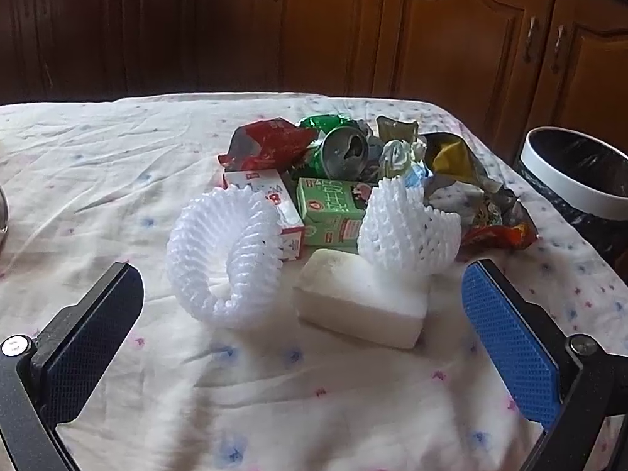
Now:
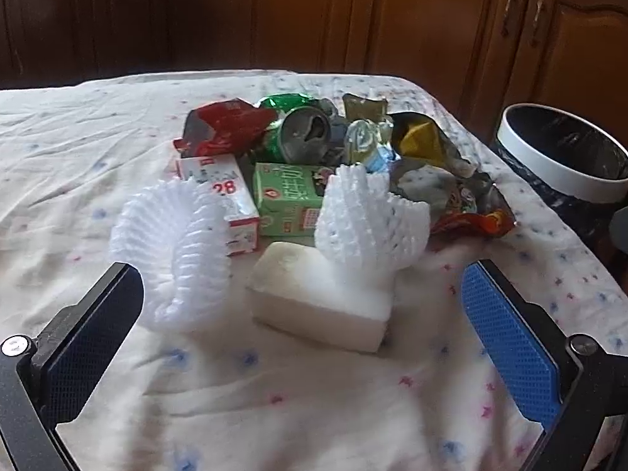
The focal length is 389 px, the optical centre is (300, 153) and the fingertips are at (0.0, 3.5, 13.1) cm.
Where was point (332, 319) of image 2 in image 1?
[374, 317]
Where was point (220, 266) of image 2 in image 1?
[274, 266]
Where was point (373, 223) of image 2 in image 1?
[412, 230]
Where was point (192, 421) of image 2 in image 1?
[240, 412]
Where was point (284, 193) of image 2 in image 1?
[326, 205]
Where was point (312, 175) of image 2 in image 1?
[351, 190]
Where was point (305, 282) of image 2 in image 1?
[349, 283]
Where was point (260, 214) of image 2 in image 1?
[304, 224]
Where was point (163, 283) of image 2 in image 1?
[221, 281]
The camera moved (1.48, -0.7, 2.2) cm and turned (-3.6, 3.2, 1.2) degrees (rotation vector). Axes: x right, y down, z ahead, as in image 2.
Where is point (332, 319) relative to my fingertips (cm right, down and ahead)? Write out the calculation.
Same point in image 1: (374, 317)
Lens distortion: too large to triangulate
Depth by eye ≈ 18.3 cm
Right of the camera ≈ 1.6 cm
Down from the camera ≈ 8.4 cm
From the fingertips = (right, down, depth) - fingertips = (1.6, 8.4, 18.3) - (0.0, 3.5, 13.1) = (1.6, 4.9, 5.2) cm
Between the fingers? no
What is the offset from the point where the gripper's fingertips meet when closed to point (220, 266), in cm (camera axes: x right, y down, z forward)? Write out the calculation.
Same point in image 1: (274, 266)
Lens distortion: too large to triangulate
Depth by eye ≈ 17.8 cm
Right of the camera ≈ -3.8 cm
Down from the camera ≈ 5.5 cm
From the fingertips = (right, down, depth) - fingertips = (-3.8, 5.5, 17.8) - (0.0, 3.5, 13.1) = (-3.8, 2.0, 4.7) cm
Between the fingers? no
